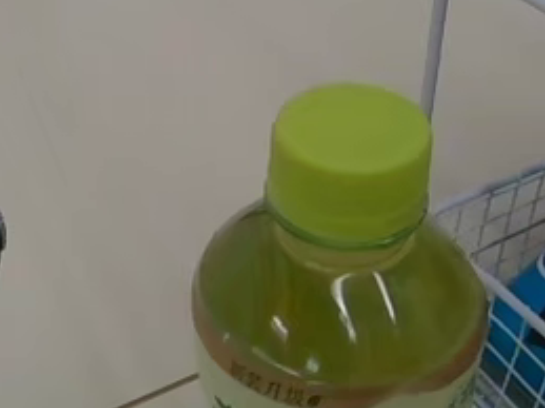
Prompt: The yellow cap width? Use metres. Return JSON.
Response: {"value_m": 0.028}

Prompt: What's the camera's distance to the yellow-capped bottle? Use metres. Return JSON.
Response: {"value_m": 0.158}

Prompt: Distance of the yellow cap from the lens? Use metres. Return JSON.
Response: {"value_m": 0.143}

